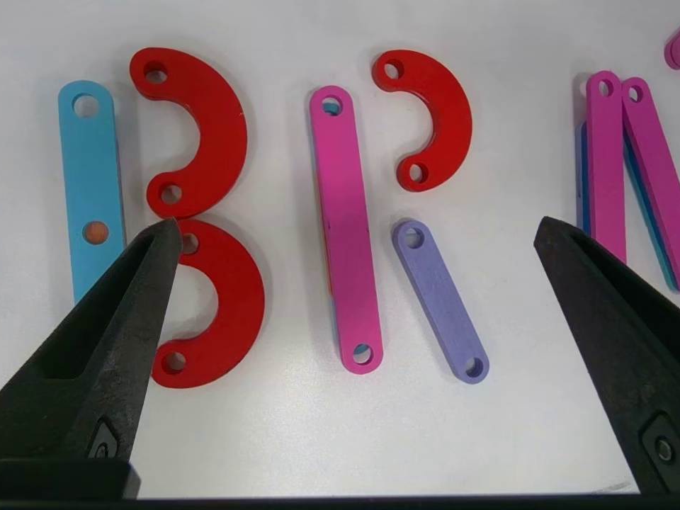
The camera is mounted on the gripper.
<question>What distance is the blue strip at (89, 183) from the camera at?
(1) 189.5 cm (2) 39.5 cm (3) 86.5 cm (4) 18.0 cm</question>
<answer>(4)</answer>
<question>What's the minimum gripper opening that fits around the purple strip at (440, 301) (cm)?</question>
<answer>2.0 cm</answer>
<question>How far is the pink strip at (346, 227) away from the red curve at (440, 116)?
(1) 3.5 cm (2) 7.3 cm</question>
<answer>(2)</answer>
